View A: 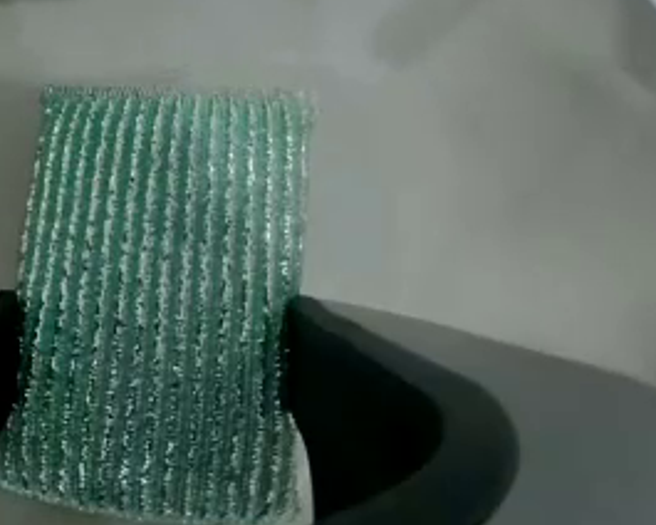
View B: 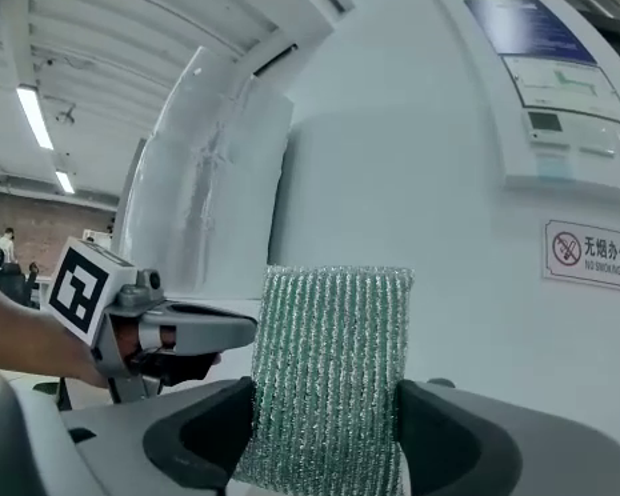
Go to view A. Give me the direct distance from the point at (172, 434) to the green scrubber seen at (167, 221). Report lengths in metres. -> around 0.049 metres
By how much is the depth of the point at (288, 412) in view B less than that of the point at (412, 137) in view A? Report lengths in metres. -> 0.110 metres
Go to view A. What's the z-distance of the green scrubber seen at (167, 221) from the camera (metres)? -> around 0.083 metres
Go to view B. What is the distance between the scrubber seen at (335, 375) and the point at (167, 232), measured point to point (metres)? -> around 0.449 metres
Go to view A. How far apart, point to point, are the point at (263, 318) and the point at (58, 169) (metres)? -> around 0.061 metres
